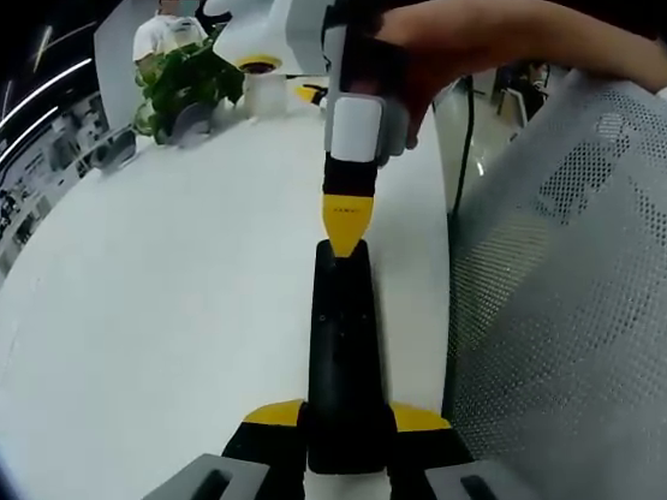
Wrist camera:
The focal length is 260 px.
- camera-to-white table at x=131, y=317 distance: 15.3 cm
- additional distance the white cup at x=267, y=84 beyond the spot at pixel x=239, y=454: 37.1 cm
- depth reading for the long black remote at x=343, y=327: 13.1 cm
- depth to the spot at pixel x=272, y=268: 18.2 cm
